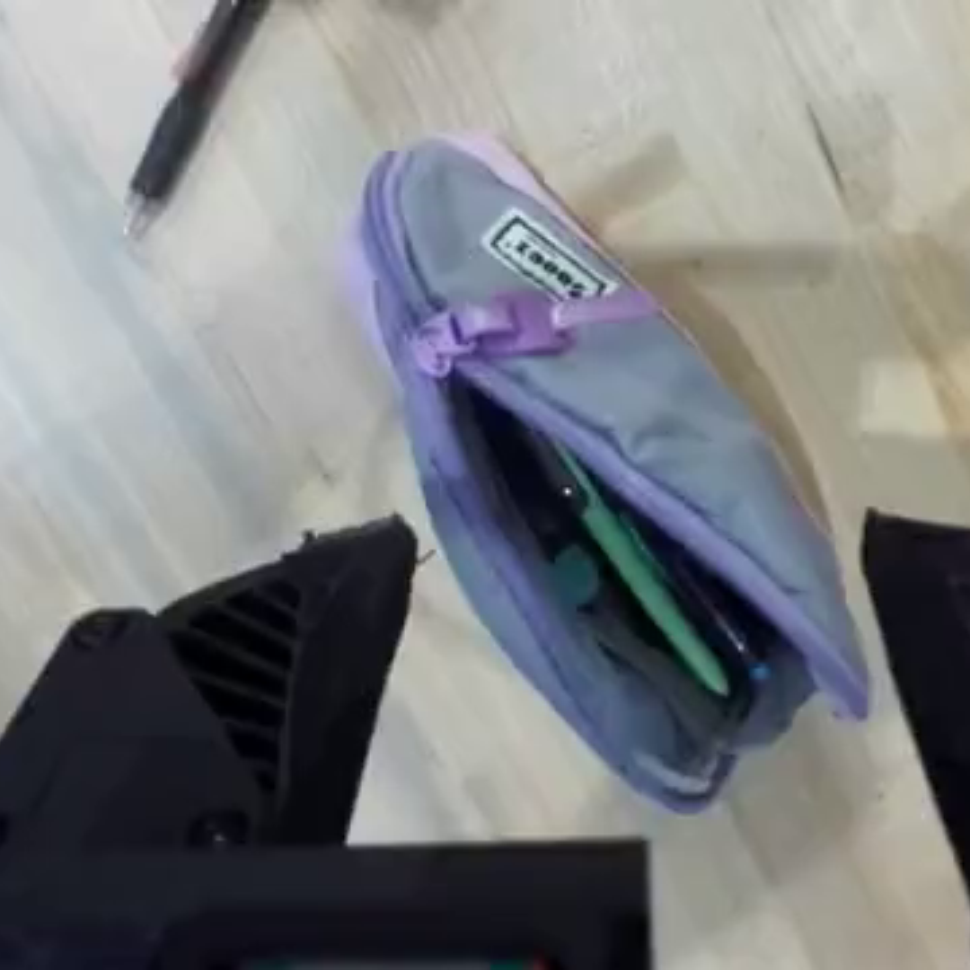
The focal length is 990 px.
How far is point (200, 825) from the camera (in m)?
0.11
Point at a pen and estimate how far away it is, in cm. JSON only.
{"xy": [198, 111], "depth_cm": 33.1}
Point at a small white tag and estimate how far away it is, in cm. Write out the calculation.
Position in the image: (521, 243)
Opposite edges: (496, 224), (588, 295)
Apparent span = sqrt((588 - 496)^2 + (295 - 224)^2) = 116 px
Actual span ≈ 3.4 cm
Distance from the camera = focal length * actual span / apparent span = 990 * 3.4 / 116 = 29.0 cm
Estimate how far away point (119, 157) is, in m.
0.34
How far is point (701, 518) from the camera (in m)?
0.27
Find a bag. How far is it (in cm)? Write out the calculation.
Position in the image: (634, 548)
Opposite edges: (402, 151), (753, 748)
Apparent span = sqrt((753 - 402)^2 + (748 - 151)^2) = 693 px
Actual span ≈ 21.9 cm
Distance from the camera = focal length * actual span / apparent span = 990 * 21.9 / 693 = 31.3 cm
